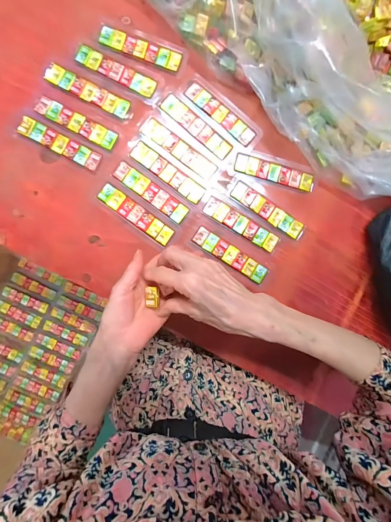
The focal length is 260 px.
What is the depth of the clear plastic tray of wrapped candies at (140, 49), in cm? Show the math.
Opposite edges: (99, 33), (180, 63)
True size ≈ 12.7 cm
Size in pixels = √((180 - 99)² + (63 - 33)²) = 86 px
Distance = focal length × true size / size in pixels = 260 × 12.7 / 86 = 38.4 cm
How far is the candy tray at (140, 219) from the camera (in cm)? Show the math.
Opposite edges: (101, 189), (170, 239)
True size ≈ 12.2 cm
Size in pixels = √((170 - 101)² + (239 - 189)²) = 85 px
Distance = focal length × true size / size in pixels = 260 × 12.2 / 85 = 37.3 cm
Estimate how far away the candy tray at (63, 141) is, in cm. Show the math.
Opposite edges: (19, 122), (98, 164)
True size ≈ 12.6 cm
Size in pixels = √((98 - 19)² + (164 - 122)²) = 89 px
Distance = focal length × true size / size in pixels = 260 × 12.6 / 89 = 36.8 cm
